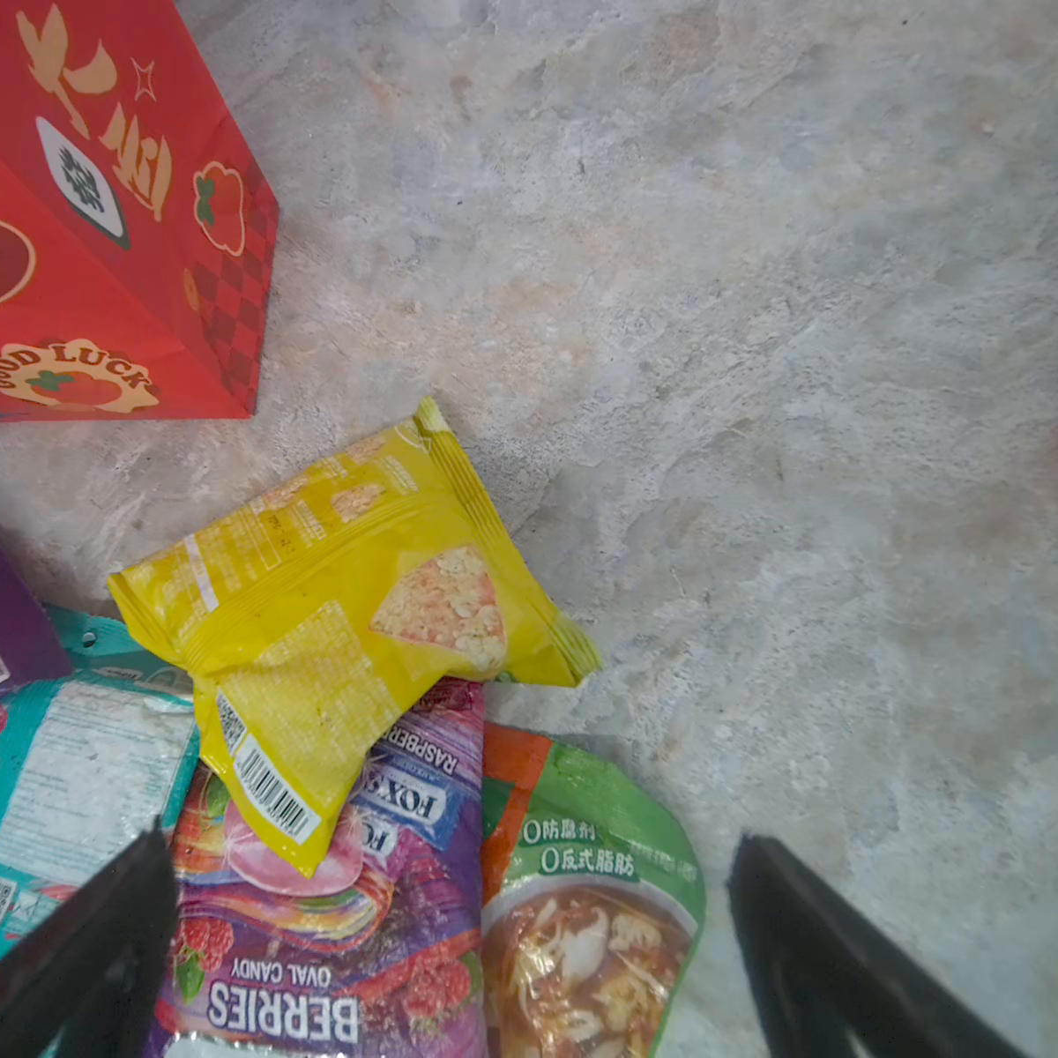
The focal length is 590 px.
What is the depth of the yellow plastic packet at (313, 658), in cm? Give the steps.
True size ≈ 12.0 cm
Edges: (201, 732), (505, 533)
Apparent size = √((505 − 201)² + (732 − 533)²) = 363 px
Distance from the camera = focal length × true size ÷ apparent size = 590 × 12.0 ÷ 363 = 19.5 cm
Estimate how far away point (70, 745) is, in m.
0.210
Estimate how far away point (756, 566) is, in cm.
23.1
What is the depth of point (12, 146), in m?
0.151
